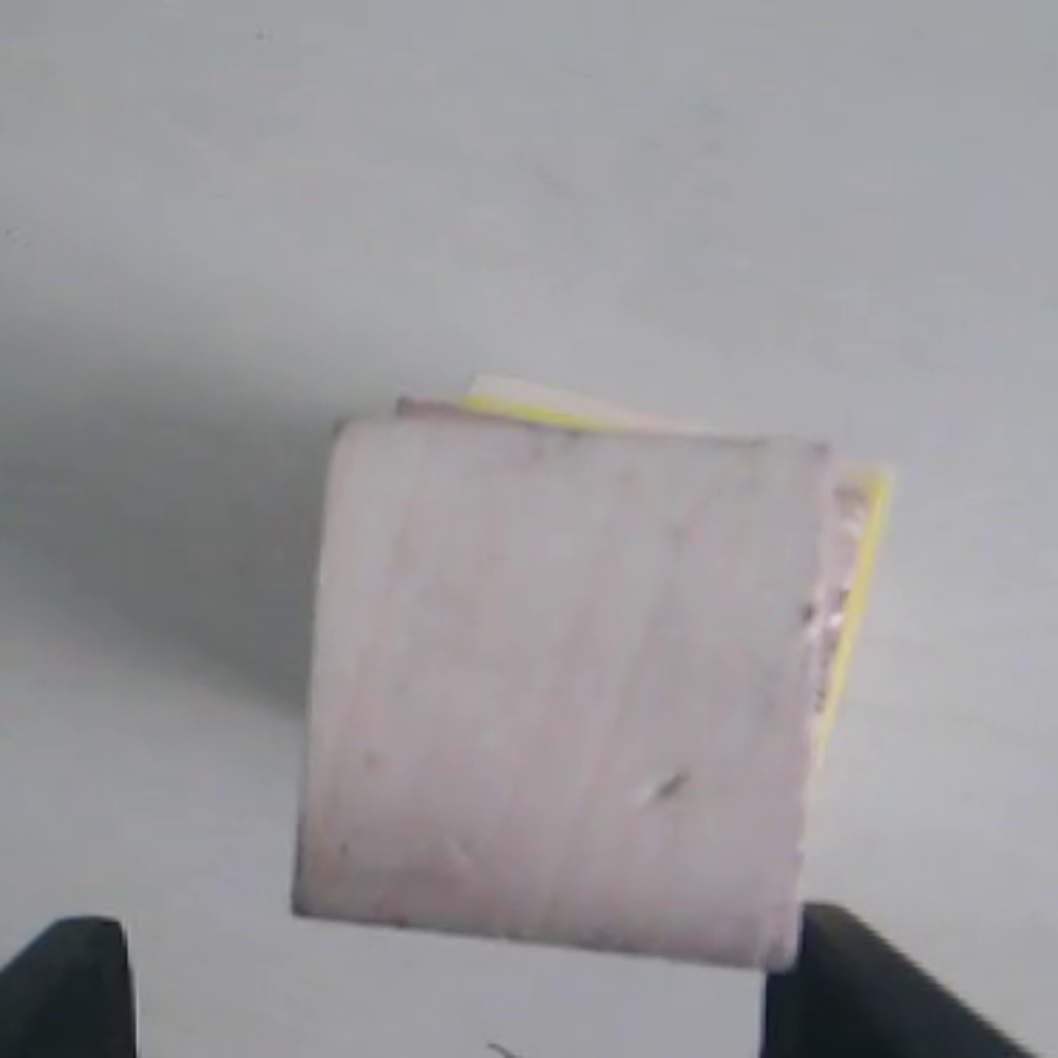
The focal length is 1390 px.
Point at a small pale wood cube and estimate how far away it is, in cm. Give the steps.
Position in the image: (560, 750)
Endpoints: (541, 939), (586, 433)
Size in the image = √((586 − 541)² + (939 − 433)²) = 508 px
Real size ≈ 3.8 cm
Depth = focal length × real size / size in the image = 1390 × 3.8 / 508 = 10.4 cm
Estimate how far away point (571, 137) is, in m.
0.337
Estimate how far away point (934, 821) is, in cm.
32.1
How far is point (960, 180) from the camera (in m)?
0.324
